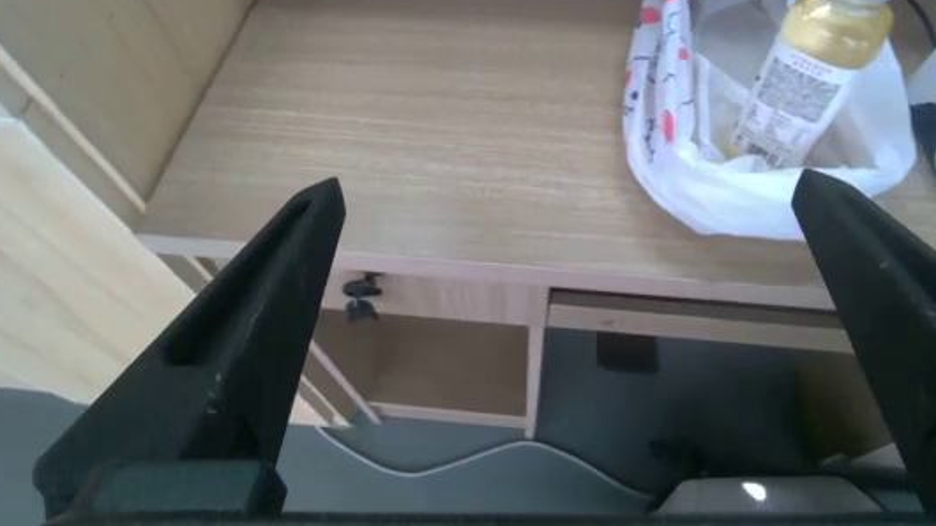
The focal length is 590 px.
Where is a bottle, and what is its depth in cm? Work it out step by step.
Pixel: (836, 29)
Edges: (779, 34), (855, 72)
Span in the image = √((855 - 779)² + (72 - 34)²) = 85 px
Real span ≈ 5.0 cm
Distance from the camera = focal length × real span / span in the image = 590 × 5.0 / 85 = 34.7 cm
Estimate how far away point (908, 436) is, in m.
0.092
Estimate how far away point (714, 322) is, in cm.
49.2
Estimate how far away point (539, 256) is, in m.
0.415
